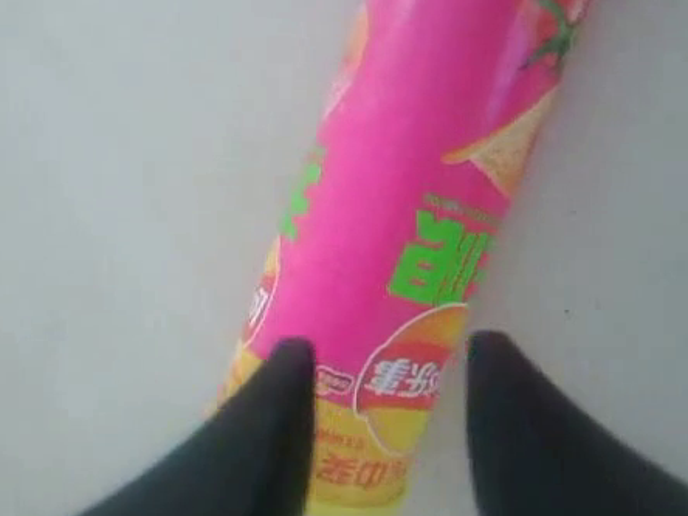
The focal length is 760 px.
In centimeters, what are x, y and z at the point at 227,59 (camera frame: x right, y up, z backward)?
(-4.2, 7.1, -27.8)

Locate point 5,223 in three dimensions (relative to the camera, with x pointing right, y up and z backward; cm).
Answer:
(-13.1, 1.3, -30.7)

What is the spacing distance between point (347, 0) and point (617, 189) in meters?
0.112

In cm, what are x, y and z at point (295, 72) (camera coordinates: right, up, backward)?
(-1.7, 6.6, -27.0)

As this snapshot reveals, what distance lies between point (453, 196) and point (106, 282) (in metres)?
0.158

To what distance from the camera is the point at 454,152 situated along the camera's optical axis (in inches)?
7.53

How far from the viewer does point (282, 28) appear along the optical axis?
27.1 centimetres

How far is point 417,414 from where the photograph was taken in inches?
8.43

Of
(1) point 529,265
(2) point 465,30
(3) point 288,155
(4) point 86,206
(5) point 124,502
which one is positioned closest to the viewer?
(5) point 124,502

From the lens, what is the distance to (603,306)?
9.64 inches

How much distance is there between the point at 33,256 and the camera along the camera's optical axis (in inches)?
11.97

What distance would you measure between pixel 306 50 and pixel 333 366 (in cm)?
12.3

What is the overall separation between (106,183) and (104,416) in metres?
0.088

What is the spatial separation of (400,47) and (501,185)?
0.044 metres

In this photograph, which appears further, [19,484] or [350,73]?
[19,484]

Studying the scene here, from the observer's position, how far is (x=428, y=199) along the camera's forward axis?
7.60 inches

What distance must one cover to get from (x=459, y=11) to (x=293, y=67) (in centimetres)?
9.6

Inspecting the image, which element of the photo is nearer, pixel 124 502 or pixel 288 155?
pixel 124 502

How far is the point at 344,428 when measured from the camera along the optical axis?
0.670ft

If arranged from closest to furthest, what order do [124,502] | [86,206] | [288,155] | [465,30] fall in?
1. [124,502]
2. [465,30]
3. [288,155]
4. [86,206]

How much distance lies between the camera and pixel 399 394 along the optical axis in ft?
0.676

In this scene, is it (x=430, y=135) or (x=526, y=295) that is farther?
(x=526, y=295)

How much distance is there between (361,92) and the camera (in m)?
0.197
